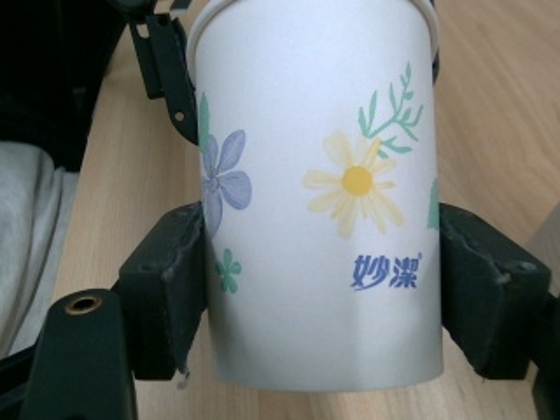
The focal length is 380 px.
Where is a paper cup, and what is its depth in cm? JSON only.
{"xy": [312, 69], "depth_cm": 7.6}
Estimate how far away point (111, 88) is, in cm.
34.2
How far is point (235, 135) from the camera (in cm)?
8.1
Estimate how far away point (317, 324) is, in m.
0.075
